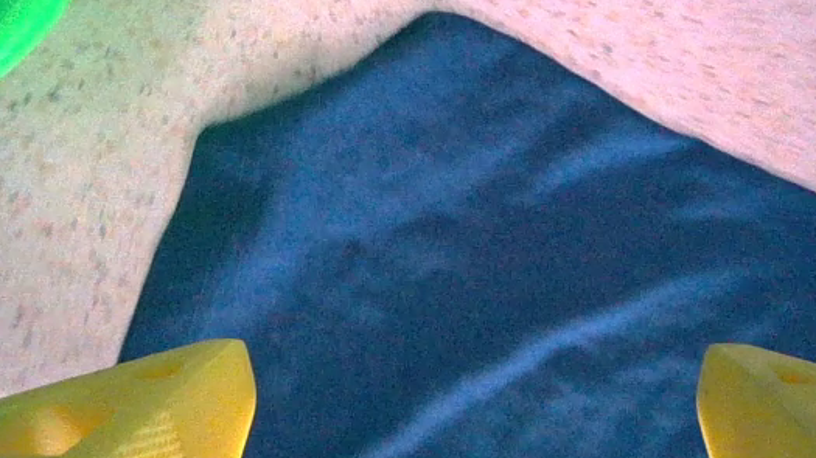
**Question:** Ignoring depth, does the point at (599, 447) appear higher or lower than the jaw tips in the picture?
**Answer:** lower

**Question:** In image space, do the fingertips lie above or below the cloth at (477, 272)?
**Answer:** below

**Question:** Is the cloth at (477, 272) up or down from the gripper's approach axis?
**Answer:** down

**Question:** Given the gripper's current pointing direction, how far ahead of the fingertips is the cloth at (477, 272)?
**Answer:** 14 cm

